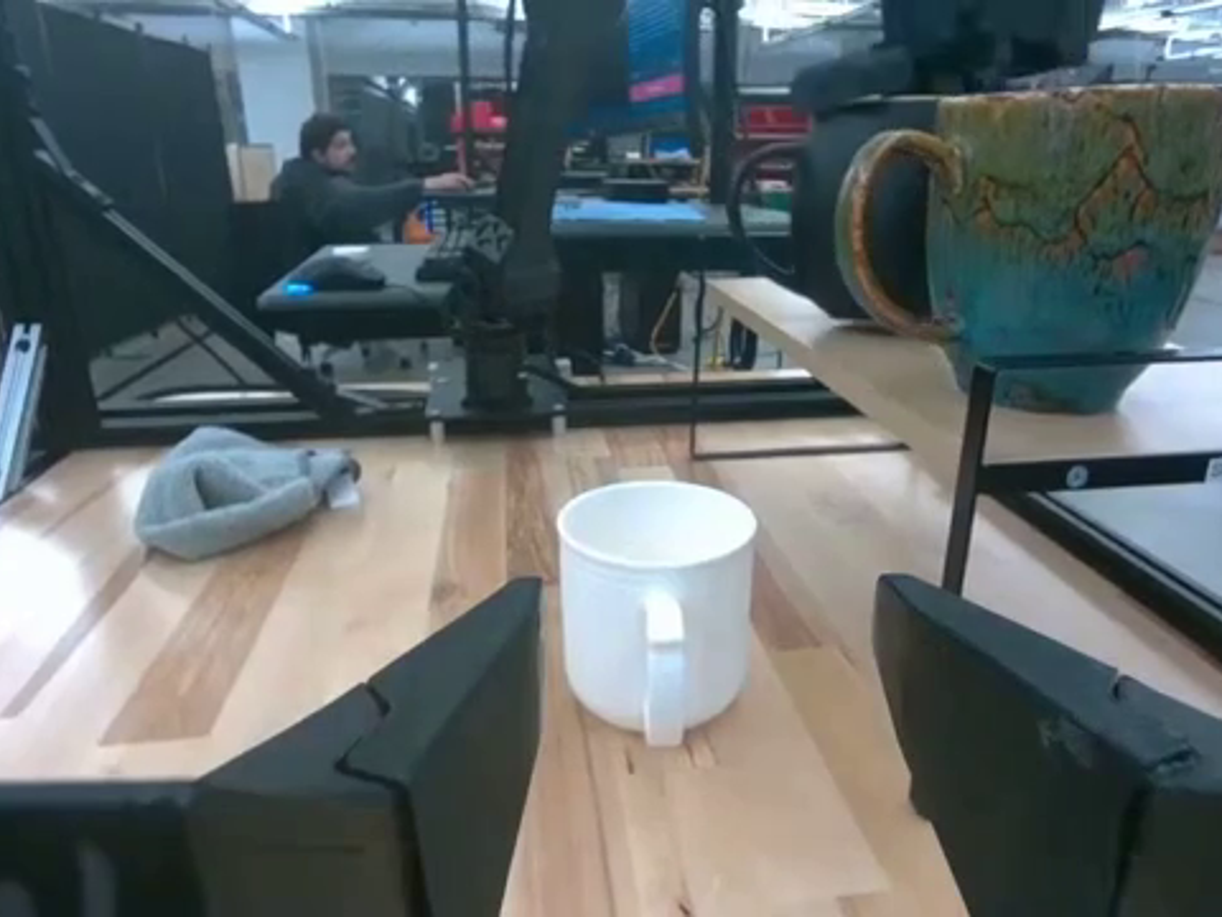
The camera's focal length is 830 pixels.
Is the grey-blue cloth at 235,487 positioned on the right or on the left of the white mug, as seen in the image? left
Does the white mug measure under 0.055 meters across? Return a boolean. false
